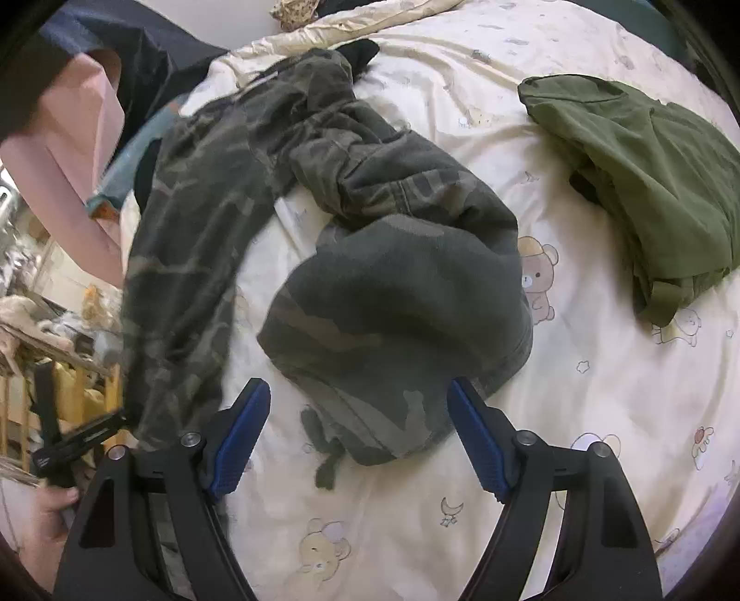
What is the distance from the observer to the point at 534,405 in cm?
14.4

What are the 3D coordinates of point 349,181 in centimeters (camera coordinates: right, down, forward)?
(-0.7, -9.4, 19.8)

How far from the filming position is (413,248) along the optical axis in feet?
0.469

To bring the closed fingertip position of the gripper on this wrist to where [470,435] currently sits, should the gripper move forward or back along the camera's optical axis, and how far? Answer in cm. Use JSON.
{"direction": "back", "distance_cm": 4.2}

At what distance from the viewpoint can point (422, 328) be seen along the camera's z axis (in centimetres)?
15.3

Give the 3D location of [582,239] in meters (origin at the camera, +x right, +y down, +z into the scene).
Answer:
(0.179, -0.054, 0.169)

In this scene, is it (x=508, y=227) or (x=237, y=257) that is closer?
(x=508, y=227)

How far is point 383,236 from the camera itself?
5.71 inches

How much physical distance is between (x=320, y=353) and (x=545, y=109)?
263mm

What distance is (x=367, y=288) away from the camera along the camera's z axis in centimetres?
14.6

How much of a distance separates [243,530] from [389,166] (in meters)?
0.340

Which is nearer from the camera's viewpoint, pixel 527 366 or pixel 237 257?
pixel 527 366

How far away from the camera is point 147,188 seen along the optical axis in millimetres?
391

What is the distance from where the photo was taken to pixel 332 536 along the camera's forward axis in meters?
0.162

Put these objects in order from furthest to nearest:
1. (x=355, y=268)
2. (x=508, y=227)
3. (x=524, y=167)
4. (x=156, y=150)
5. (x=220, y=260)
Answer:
(x=156, y=150) > (x=220, y=260) > (x=524, y=167) > (x=508, y=227) > (x=355, y=268)

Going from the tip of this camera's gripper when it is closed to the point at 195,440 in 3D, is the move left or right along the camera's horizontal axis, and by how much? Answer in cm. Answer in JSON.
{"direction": "left", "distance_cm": 5.2}

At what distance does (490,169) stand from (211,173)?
333mm

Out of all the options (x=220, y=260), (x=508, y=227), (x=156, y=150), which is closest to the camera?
(x=508, y=227)

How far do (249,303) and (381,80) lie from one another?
0.430m

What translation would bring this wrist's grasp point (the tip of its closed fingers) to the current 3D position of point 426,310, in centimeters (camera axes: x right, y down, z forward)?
(3.4, -3.5, 1.7)

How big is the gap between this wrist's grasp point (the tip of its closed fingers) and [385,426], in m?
0.045

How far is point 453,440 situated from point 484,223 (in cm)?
14.5

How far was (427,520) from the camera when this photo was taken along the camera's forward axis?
5.47 inches

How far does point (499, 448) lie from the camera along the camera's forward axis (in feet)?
0.226

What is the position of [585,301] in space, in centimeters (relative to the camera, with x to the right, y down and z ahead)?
(16.0, -0.5, 15.2)

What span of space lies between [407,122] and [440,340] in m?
0.299
